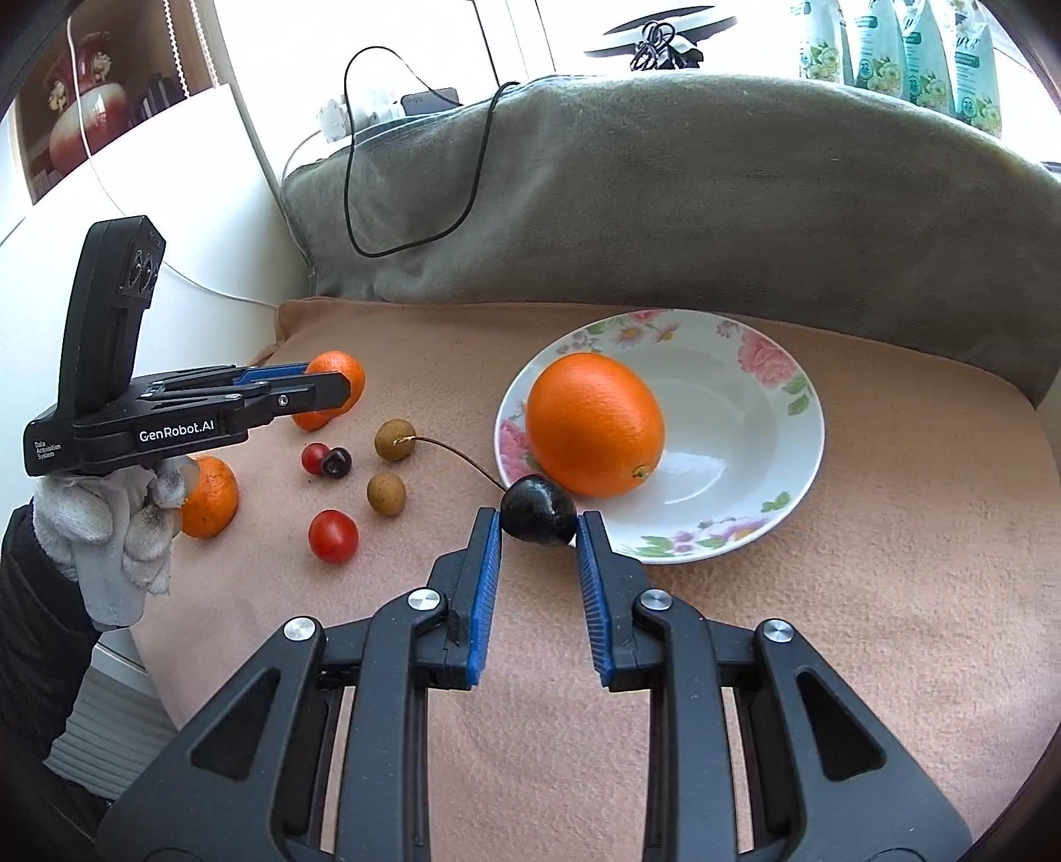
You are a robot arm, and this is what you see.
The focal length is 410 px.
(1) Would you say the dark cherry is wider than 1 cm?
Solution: yes
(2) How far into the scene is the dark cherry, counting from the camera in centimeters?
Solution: ~11.5 cm
